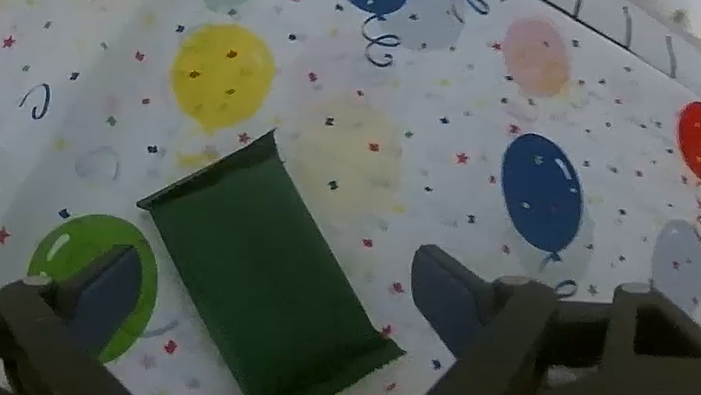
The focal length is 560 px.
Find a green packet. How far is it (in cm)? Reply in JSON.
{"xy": [267, 273], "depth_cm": 17.4}
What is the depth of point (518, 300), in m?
0.09
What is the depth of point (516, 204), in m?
0.21
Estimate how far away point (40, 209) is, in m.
0.18
